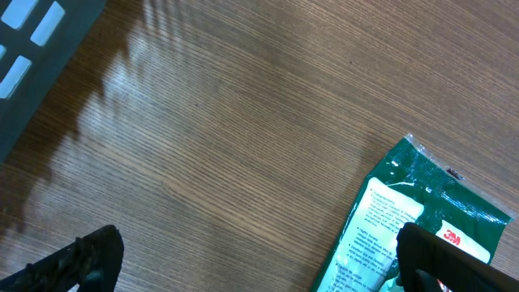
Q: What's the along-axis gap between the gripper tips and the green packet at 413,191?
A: 11.5 centimetres
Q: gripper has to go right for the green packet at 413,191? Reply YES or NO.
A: YES
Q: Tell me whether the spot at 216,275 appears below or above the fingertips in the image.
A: below
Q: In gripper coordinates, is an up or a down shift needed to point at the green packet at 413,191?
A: down
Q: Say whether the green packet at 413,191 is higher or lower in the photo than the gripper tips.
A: higher
